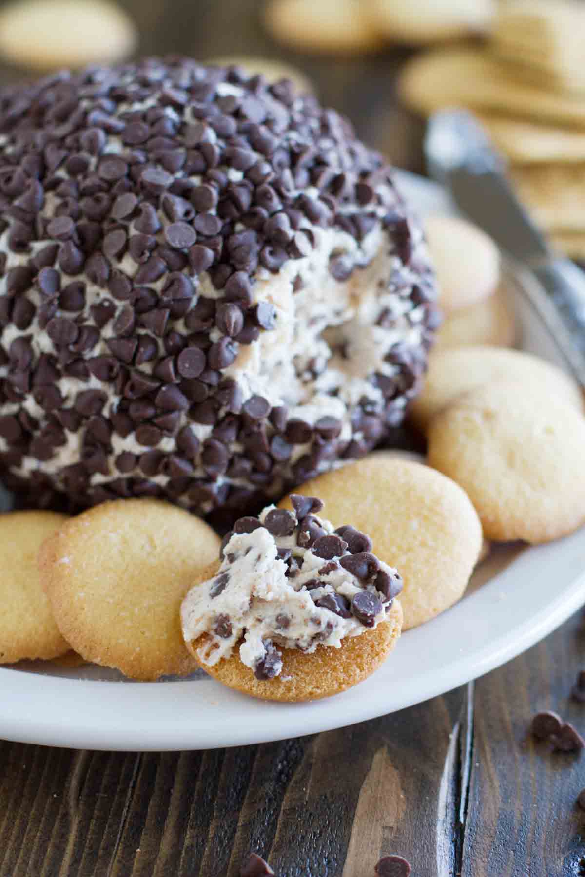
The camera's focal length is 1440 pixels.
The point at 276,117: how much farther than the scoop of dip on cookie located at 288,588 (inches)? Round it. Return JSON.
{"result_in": 2}

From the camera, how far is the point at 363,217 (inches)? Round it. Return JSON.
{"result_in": 12}

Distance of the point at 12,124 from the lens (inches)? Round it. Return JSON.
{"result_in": 12}

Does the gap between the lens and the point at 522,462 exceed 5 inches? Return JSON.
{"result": true}

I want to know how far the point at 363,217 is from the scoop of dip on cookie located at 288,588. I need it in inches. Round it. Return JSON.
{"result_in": 3}

